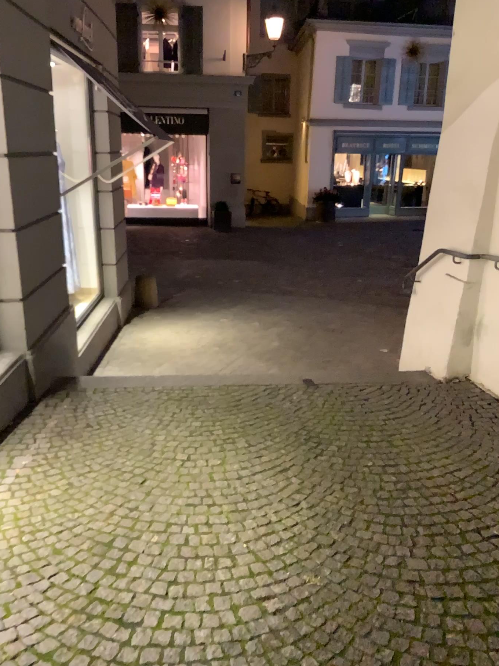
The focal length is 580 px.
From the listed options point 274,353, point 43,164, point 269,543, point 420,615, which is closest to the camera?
point 420,615

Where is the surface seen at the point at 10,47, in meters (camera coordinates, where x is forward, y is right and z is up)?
(3.24, -1.33, 1.59)

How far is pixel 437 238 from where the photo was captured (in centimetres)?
407

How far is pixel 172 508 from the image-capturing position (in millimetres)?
2396

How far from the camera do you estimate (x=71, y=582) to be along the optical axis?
6.23 feet

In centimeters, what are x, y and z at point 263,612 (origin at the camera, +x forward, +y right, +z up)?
(181, 4, -86)

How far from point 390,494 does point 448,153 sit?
2.51m

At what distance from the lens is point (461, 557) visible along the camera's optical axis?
212 centimetres

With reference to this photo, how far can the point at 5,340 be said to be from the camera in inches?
134

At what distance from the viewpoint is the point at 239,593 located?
1.89 m

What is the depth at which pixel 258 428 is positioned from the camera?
3.26 metres

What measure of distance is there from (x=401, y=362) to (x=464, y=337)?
2.10 ft

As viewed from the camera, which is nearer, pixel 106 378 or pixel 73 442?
pixel 73 442

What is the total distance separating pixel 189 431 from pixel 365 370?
1.63m

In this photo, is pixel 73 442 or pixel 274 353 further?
pixel 274 353

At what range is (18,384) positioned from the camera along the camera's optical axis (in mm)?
3228

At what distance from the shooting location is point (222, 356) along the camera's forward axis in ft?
14.7

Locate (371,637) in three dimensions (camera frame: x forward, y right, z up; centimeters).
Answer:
(174, 36, -90)

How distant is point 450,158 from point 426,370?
4.92ft

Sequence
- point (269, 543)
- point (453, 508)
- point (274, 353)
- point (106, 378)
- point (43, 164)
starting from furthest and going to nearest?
point (274, 353) > point (106, 378) > point (43, 164) > point (453, 508) > point (269, 543)

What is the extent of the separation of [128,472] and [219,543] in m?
0.70

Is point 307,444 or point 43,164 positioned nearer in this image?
point 307,444

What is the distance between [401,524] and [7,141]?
111 inches
